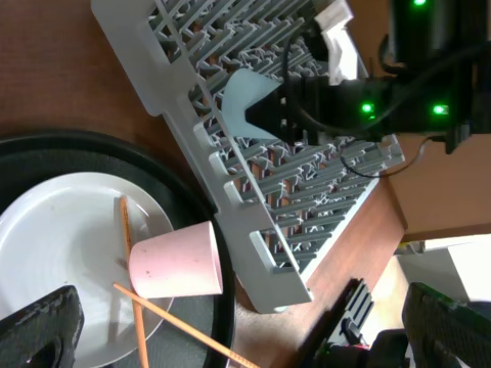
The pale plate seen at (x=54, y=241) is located 29.2 cm from the end effector's fingertips.
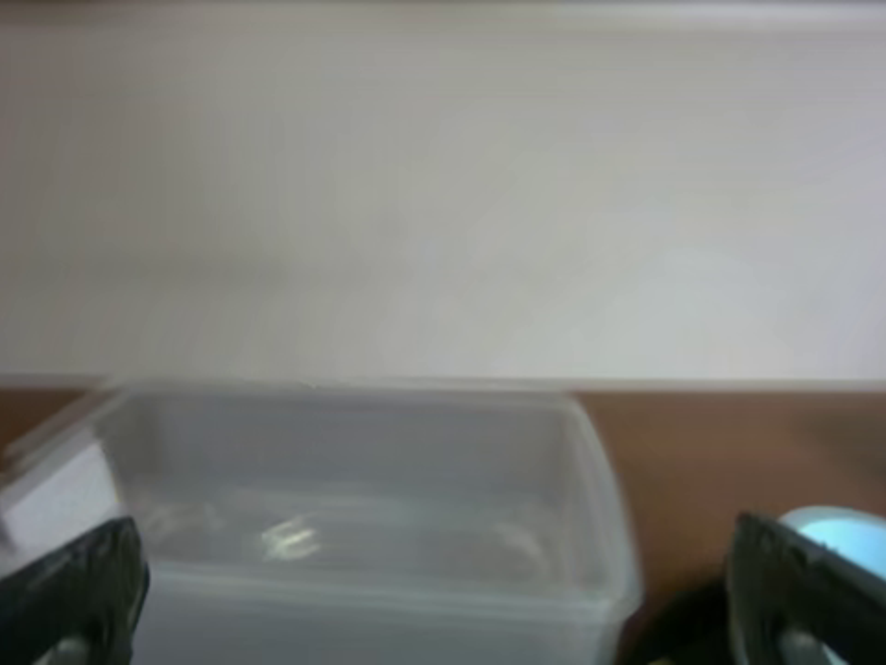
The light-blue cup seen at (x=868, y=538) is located 30.0 cm from the end effector's fingertips.
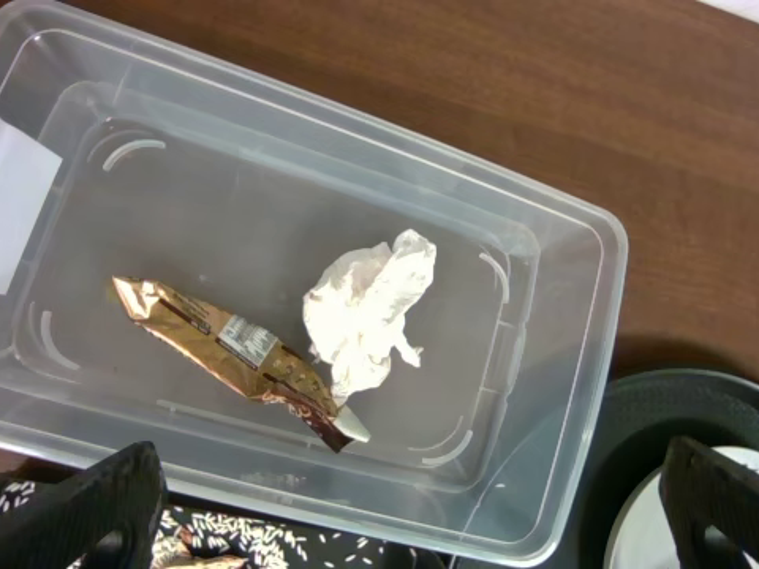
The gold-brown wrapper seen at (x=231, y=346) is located 23.0 cm from the end effector's fingertips.
